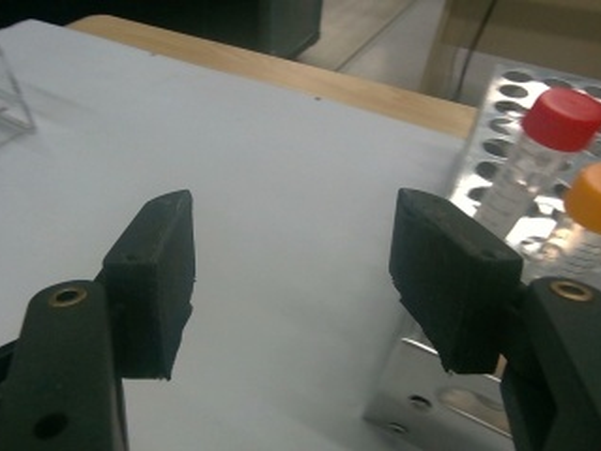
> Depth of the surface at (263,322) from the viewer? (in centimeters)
22.0 cm
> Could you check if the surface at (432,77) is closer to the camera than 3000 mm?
yes
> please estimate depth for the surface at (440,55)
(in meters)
1.442 m
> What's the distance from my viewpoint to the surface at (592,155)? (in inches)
8.9 in
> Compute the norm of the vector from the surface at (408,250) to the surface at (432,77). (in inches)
62.2 in
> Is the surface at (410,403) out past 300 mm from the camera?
no
